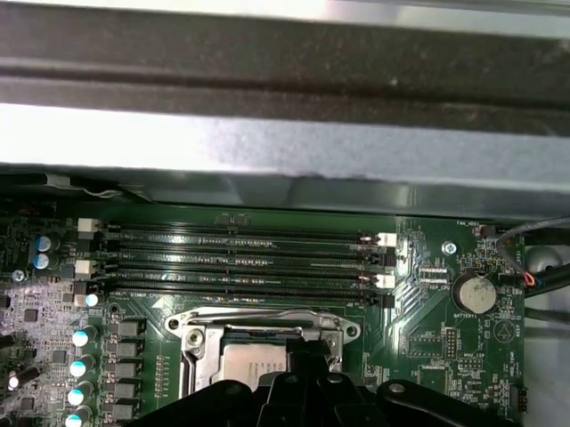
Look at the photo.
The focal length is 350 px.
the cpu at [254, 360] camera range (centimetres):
17.8
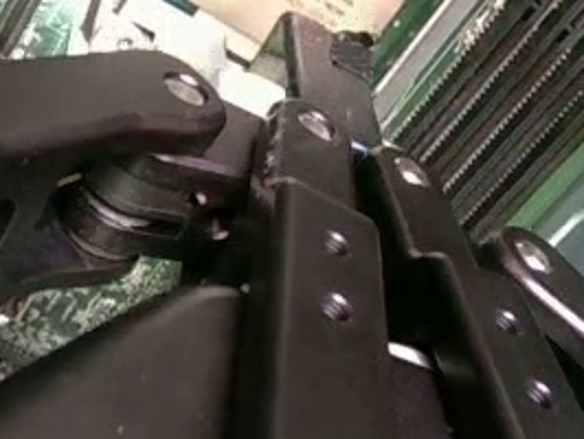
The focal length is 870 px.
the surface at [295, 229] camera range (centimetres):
9.3
